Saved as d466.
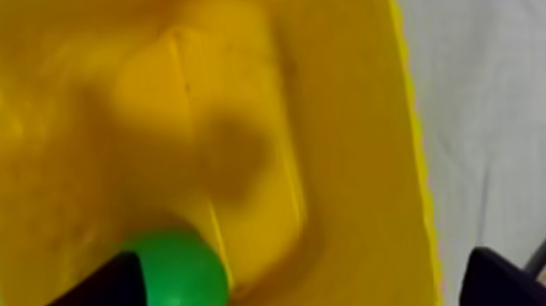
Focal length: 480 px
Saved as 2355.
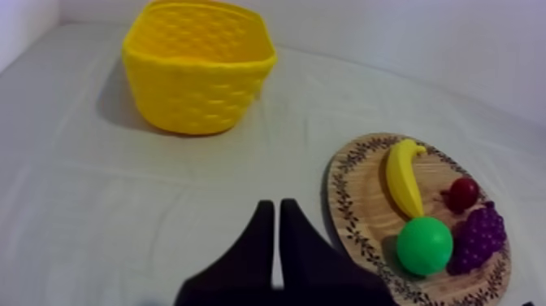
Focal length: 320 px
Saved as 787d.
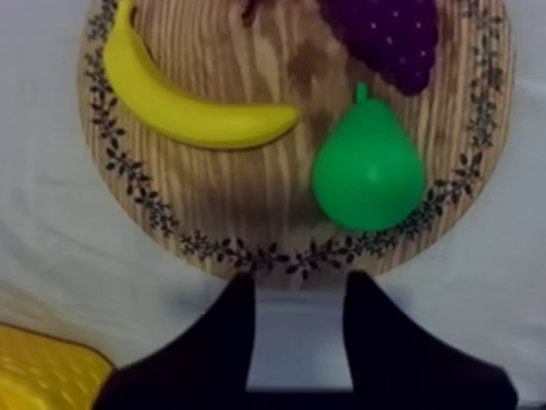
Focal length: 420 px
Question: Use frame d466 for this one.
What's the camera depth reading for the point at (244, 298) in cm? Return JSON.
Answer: {"estimate_cm": 29.0}

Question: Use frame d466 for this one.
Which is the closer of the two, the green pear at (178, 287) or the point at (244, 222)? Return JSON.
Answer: {"estimate": "green pear at (178, 287)"}

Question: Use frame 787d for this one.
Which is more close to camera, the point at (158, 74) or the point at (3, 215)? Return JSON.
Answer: {"estimate": "point at (158, 74)"}

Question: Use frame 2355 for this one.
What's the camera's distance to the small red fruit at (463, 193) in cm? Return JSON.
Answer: {"estimate_cm": 39.9}

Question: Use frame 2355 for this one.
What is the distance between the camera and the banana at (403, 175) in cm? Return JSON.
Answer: {"estimate_cm": 39.4}

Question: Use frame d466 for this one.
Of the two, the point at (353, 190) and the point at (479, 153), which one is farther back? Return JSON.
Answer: {"estimate": "point at (479, 153)"}

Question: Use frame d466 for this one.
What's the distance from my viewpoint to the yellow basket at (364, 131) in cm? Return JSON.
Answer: {"estimate_cm": 22.3}

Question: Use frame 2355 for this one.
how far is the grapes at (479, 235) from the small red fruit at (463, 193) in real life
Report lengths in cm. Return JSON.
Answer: {"estimate_cm": 8.4}

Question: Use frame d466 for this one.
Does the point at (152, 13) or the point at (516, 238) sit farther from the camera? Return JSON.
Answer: {"estimate": "point at (516, 238)"}

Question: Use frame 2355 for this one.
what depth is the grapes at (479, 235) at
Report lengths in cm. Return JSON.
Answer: {"estimate_cm": 33.1}

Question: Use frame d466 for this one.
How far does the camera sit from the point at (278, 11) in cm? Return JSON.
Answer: {"estimate_cm": 26.4}

